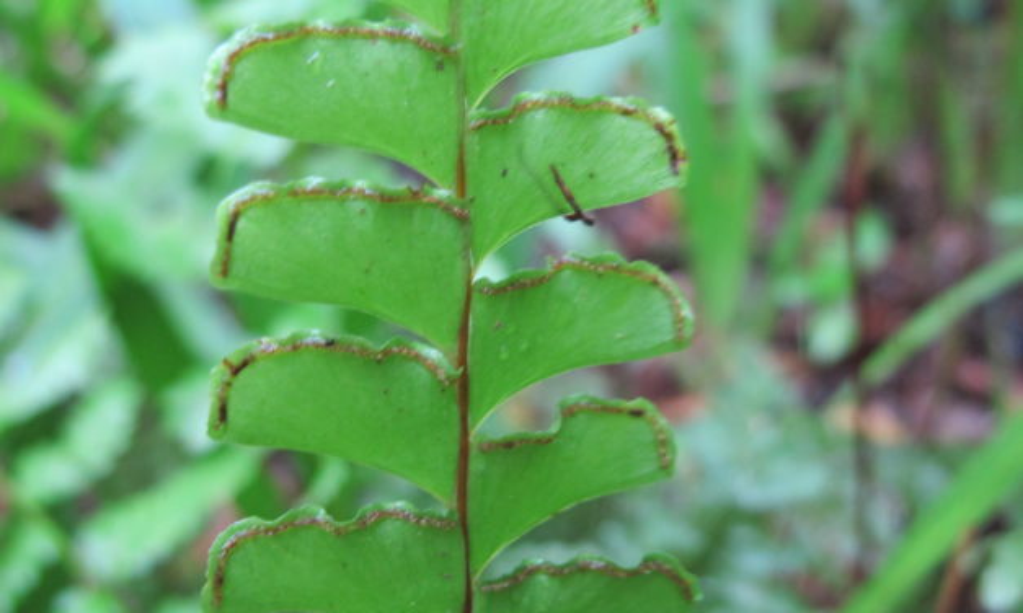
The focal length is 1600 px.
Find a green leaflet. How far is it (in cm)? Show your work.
Location: (348, 251)
Edge pixels: (221, 229), (465, 271)
Apparent span = √((465 − 221)² + (271 − 229)²) = 248 px
Physical span ≈ 2.0 cm
Depth = focal length × physical span ÷ apparent span = 1600 × 2.0 ÷ 248 = 12.9 cm
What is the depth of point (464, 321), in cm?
13.5
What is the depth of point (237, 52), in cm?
12.3
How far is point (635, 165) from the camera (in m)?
0.129
